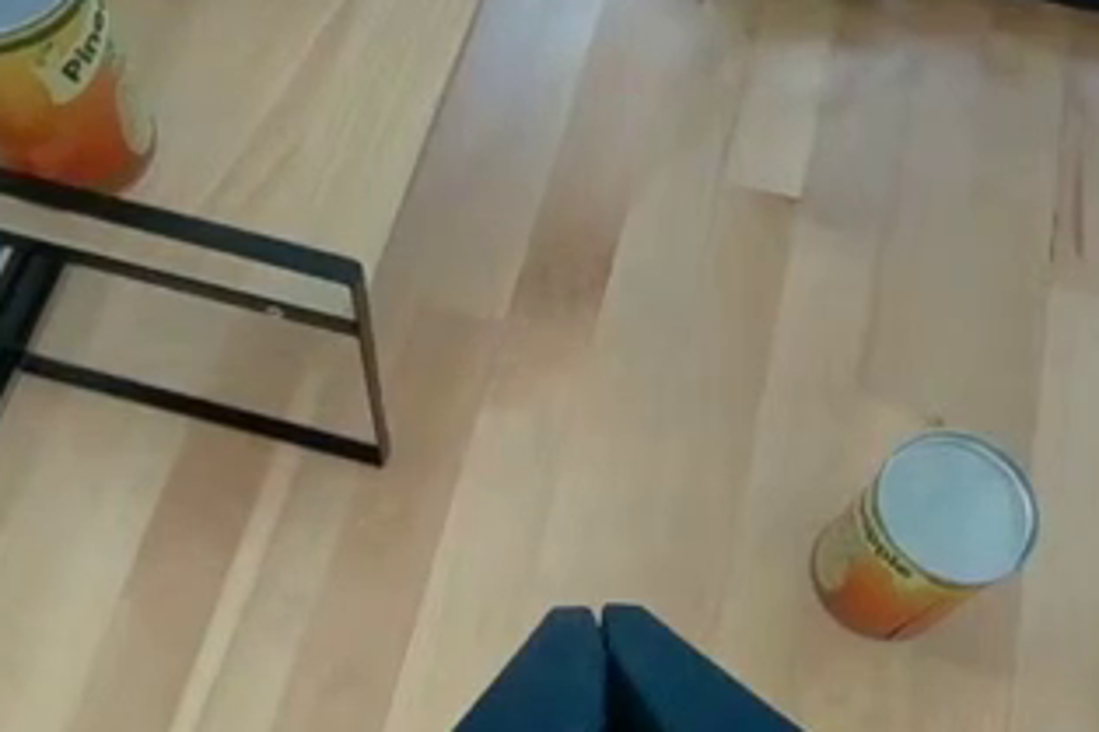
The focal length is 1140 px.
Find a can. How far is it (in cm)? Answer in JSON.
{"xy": [936, 534], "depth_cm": 46.6}
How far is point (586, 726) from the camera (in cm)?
7.9
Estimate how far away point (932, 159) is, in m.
0.66
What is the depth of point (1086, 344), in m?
0.61
